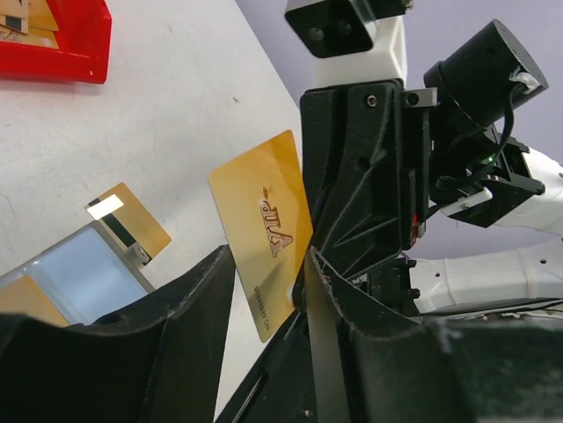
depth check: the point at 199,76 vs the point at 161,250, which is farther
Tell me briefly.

That's the point at 199,76.

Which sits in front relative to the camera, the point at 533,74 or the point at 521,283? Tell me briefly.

It looks like the point at 533,74 is nearer.

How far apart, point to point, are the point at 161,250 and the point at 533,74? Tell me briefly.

They're about 36.1 cm apart.

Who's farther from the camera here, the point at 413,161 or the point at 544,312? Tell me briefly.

The farther one is the point at 544,312.

